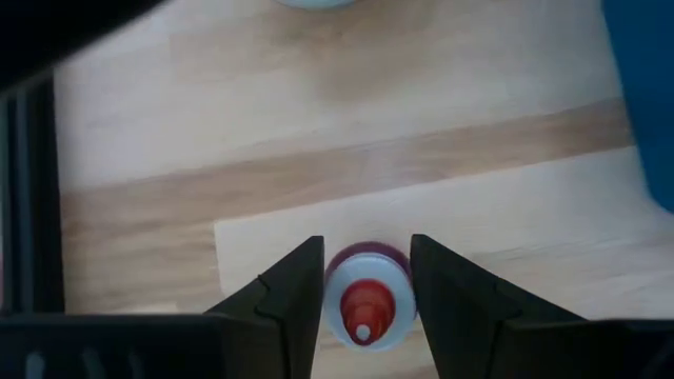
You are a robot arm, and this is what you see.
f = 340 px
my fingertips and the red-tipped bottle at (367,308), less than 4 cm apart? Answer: Yes.
